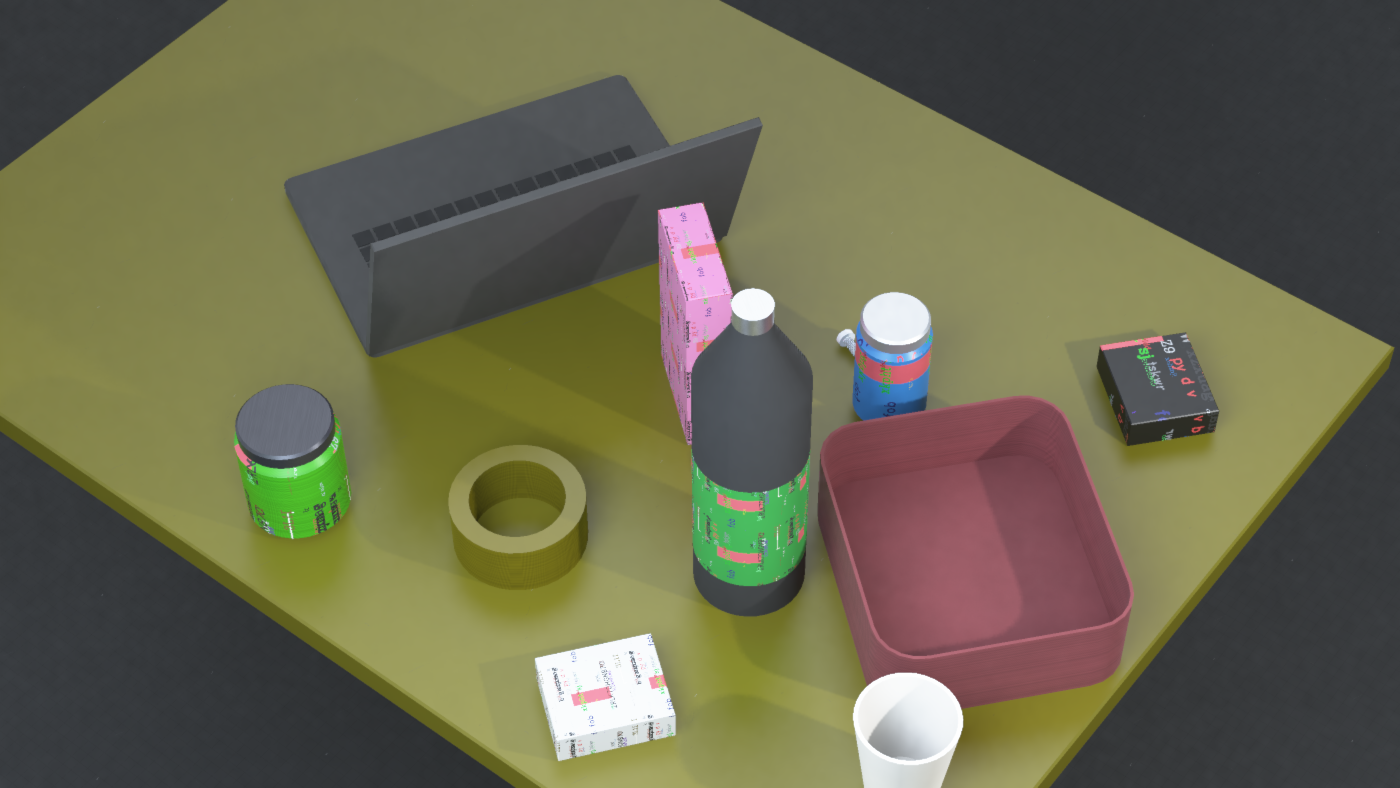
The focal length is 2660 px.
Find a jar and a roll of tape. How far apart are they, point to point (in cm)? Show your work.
Jar: pixel (292, 461), depth: about 203.7 cm
Roll of tape: pixel (513, 482), depth: about 212.0 cm
Difference in the image plane: about 16.4 cm
Depth difference = 212.0 - 203.7 = 8.3 cm
Distance = sqrt(difference in the image plane^2 + depth difference^2) = sqrt(16.4^2 + 8.3^2) = 18.4 cm
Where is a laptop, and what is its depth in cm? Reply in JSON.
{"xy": [516, 231], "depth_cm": 211.6}
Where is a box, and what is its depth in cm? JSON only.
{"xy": [689, 297], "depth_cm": 203.8}
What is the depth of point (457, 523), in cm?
206.0
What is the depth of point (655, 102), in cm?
243.2
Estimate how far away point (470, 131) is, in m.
2.392
